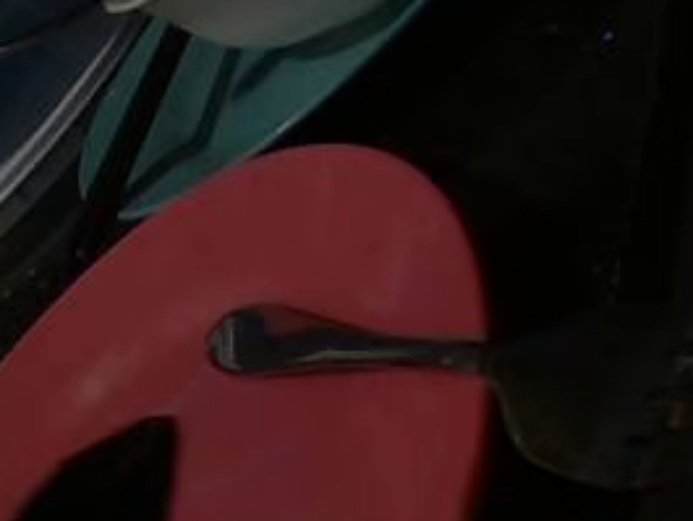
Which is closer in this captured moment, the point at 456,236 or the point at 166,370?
the point at 456,236

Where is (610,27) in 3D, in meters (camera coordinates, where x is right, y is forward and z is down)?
(0.057, 0.226, -0.050)

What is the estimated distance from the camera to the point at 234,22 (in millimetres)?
299

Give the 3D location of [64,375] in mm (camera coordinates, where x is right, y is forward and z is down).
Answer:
(-75, 284, 31)

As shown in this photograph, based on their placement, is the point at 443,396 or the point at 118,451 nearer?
the point at 118,451

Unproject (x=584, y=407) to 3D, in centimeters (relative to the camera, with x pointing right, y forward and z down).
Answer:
(2.9, 12.7, 1.8)

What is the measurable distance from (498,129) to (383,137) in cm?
4.0

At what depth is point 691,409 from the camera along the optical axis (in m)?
0.118

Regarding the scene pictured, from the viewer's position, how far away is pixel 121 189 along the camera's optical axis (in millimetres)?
321

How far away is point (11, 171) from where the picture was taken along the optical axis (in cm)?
46.5

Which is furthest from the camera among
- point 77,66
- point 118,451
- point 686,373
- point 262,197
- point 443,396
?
point 77,66

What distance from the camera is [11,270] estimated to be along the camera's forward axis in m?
0.439

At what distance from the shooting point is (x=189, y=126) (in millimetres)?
350

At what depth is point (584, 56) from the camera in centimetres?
22.6

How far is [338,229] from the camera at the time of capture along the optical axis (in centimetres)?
21.4

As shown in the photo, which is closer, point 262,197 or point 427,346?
point 427,346

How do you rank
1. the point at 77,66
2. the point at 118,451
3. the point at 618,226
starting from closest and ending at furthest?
the point at 118,451 < the point at 618,226 < the point at 77,66

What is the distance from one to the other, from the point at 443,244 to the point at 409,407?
0.091 feet

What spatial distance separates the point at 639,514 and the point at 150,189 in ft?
0.667

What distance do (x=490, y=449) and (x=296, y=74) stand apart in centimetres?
19.7

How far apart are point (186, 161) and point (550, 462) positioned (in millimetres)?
227

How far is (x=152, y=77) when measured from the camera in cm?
35.8
